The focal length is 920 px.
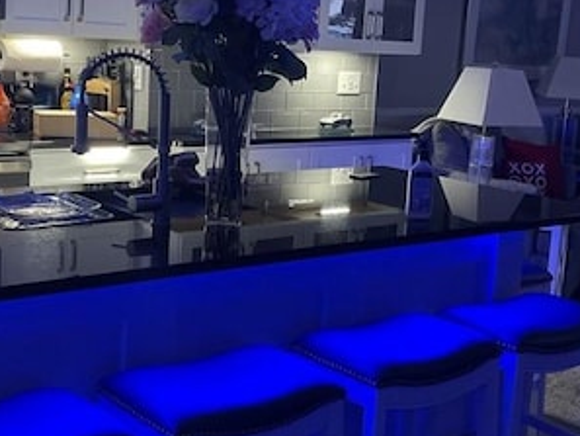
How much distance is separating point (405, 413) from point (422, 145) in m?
0.77

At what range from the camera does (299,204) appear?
2604 mm

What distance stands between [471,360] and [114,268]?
0.92 metres

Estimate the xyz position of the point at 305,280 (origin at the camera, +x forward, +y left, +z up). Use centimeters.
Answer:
(241, -4, -16)

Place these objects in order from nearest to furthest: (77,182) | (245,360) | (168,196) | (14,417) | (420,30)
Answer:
(14,417)
(245,360)
(168,196)
(77,182)
(420,30)

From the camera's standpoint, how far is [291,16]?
2158 millimetres

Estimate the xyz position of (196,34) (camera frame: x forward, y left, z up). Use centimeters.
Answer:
(218, 23, 44)

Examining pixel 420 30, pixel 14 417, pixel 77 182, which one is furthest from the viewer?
pixel 420 30

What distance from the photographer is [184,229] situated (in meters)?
2.20

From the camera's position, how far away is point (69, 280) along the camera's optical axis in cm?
171

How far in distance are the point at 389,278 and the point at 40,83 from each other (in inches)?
98.4

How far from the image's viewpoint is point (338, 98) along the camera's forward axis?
5.43m

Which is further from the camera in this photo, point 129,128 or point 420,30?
point 420,30

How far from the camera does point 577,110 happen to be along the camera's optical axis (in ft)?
23.7

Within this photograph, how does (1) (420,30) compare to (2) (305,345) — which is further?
(1) (420,30)

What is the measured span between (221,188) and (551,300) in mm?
1065

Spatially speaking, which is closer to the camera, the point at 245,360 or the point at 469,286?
the point at 245,360

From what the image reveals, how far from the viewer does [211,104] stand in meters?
2.32

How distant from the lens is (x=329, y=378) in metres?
2.14

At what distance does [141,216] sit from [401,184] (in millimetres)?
1037

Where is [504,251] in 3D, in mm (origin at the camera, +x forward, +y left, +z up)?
(2878, -660, -100)

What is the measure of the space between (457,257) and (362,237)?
66 cm

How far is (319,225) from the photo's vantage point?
2328 millimetres
